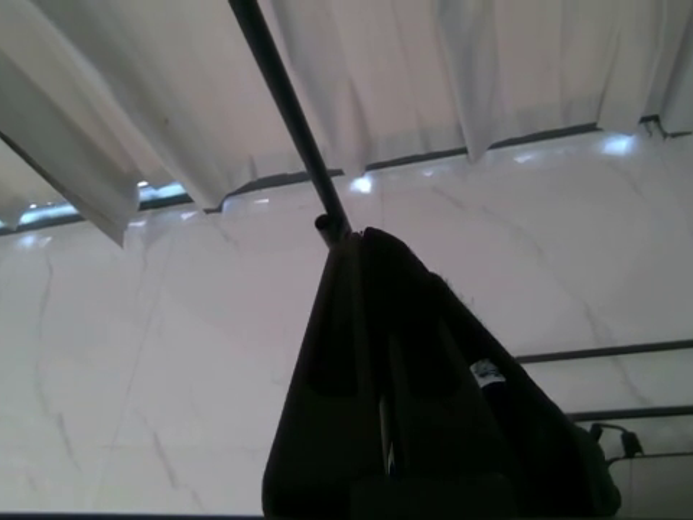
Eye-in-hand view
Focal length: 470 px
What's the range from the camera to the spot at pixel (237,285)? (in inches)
59.9

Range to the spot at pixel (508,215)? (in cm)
138.6

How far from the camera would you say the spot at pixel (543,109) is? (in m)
1.424

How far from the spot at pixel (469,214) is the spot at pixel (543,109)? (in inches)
15.2

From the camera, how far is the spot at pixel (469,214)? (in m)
1.423

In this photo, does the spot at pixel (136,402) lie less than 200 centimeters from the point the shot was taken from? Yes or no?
Yes

